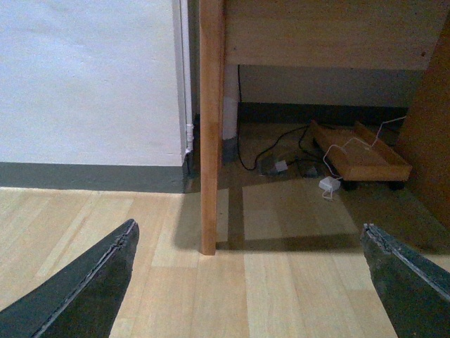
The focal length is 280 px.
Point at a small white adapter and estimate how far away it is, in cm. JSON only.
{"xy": [330, 184], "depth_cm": 103.0}
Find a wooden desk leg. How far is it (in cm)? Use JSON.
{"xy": [211, 21], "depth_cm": 48.3}
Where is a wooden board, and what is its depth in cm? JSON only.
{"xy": [363, 162], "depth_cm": 105.7}
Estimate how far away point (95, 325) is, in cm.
7.5
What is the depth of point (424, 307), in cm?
7.3
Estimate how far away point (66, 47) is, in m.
0.738
